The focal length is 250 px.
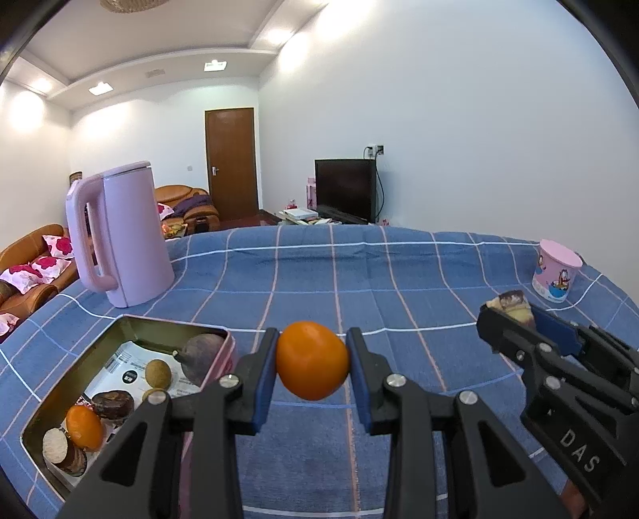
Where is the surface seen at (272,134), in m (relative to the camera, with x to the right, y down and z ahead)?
(-0.601, -2.092, 3.227)

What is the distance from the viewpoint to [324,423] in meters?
0.159

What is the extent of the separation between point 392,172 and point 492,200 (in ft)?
2.440

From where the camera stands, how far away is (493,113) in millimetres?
738

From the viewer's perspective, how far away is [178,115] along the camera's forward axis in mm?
3002

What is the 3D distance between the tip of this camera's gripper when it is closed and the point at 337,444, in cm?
8.9

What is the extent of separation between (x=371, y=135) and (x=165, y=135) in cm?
346.0

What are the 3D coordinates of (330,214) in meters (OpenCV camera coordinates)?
(0.152, -0.497, 2.020)

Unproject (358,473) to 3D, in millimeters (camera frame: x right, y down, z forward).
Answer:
(30, 132, 119)

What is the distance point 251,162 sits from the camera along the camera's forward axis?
12.997 ft

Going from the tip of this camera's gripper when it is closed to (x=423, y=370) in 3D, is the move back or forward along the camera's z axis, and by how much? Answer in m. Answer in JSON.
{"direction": "forward", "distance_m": 0.069}

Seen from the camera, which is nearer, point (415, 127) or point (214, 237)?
point (214, 237)

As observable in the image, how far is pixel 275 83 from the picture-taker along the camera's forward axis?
2763 mm

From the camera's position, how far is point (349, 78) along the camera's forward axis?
1523mm

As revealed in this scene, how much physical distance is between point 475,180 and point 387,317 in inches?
44.96

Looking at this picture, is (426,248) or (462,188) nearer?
(426,248)

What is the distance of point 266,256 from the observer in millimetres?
389

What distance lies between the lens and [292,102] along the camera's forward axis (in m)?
2.472

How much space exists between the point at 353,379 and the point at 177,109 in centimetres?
459.1

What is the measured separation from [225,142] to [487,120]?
3.974 meters

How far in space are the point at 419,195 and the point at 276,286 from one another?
1.318 metres

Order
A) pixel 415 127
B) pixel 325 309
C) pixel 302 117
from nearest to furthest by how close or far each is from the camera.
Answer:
pixel 325 309, pixel 415 127, pixel 302 117

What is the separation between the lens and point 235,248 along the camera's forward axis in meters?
0.400

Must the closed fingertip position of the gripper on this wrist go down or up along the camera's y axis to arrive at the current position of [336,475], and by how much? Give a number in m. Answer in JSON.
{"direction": "down", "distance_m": 0.098}

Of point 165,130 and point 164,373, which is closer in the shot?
point 164,373

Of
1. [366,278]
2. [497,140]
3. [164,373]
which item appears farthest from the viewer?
[497,140]

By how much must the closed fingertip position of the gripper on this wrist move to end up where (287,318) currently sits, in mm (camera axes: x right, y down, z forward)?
(-29, 19, 154)
